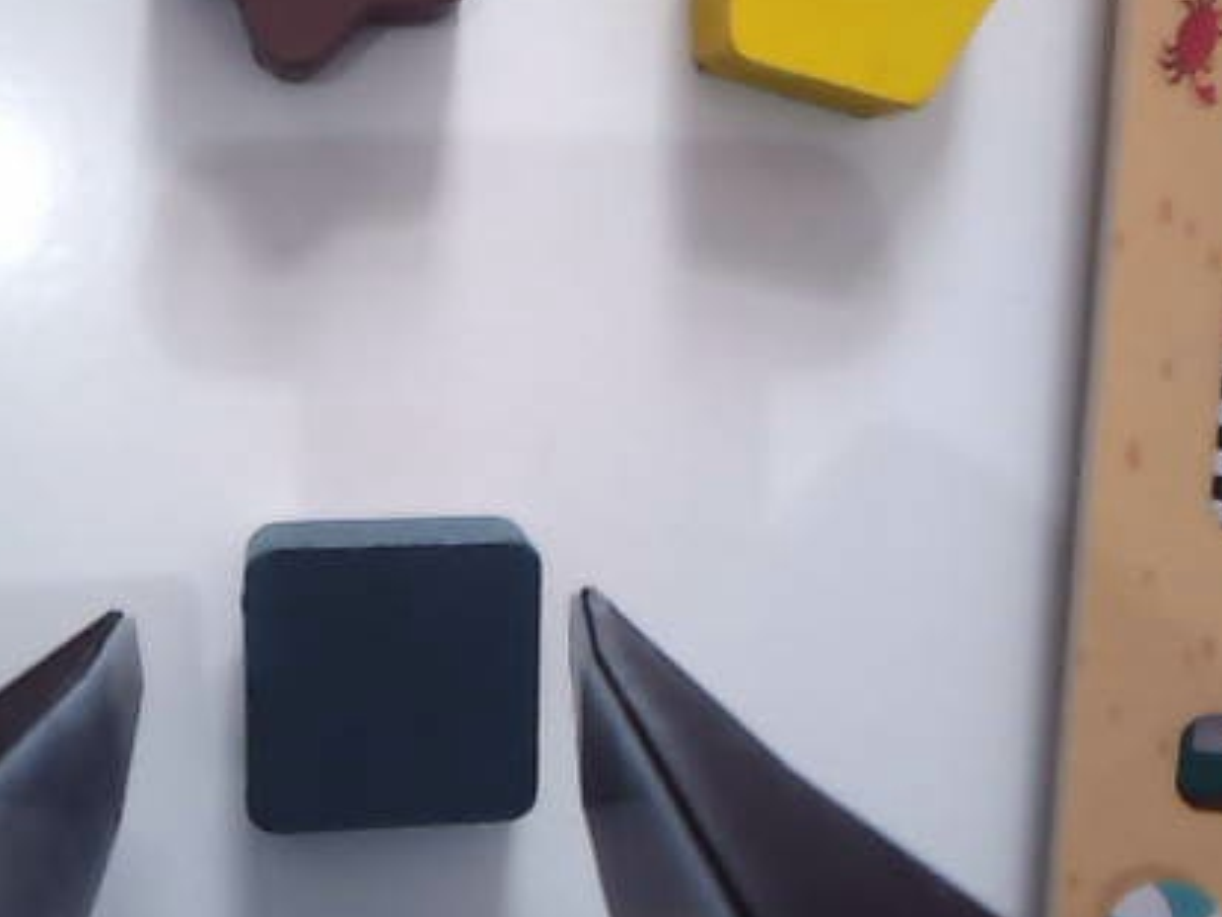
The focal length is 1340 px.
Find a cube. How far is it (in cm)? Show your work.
Location: (389, 672)
Edges: (390, 519), (390, 826)
Apparent size = 826 - 519 = 307 px
Real size ≈ 3.5 cm
Depth = focal length * real size / apparent size = 1340 * 3.5 / 307 = 15.3 cm
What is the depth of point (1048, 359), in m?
0.168
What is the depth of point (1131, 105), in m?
0.158
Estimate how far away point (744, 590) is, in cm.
16.9
